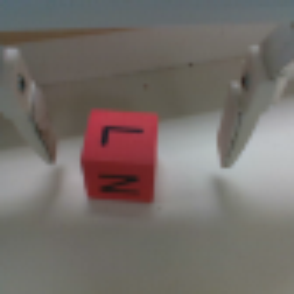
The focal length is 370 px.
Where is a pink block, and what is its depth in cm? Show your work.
Location: (120, 155)
Edge pixels: (116, 196), (122, 112)
Apparent size = sqrt((122 - 116)**2 + (196 - 112)**2) = 84 px
Physical size ~ 4.2 cm
Depth = focal length * physical size / apparent size = 370 * 4.2 / 84 = 18.5 cm
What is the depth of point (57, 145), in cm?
21.5
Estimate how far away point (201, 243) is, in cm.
17.8
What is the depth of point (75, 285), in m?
0.163
